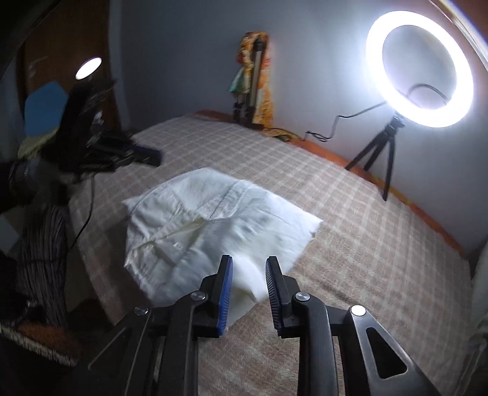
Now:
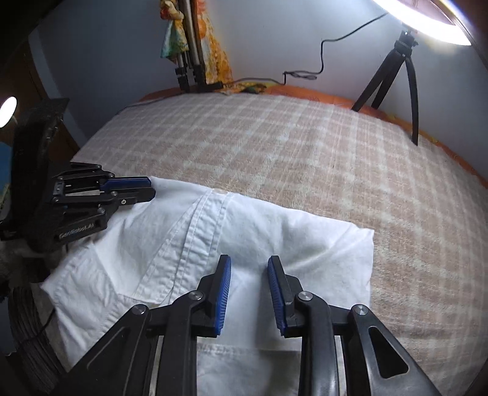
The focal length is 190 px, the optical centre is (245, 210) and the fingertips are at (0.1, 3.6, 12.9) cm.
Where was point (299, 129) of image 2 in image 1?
[302, 173]
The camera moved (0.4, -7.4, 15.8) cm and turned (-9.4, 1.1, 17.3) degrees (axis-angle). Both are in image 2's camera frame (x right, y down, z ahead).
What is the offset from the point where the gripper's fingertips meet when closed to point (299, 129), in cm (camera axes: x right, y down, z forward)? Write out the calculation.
Match in image 1: (302, 173)
Lens distortion: too large to triangulate
Estimated depth ≈ 24.3 cm
Right of the camera ≈ 7.6 cm
Down from the camera ≈ -11.5 cm
From the fingertips = (right, down, depth) - fingertips = (7.6, -11.5, 24.3) - (0.1, 3.6, 12.9) = (7.5, -15.1, 11.4) cm
Between the fingers? no
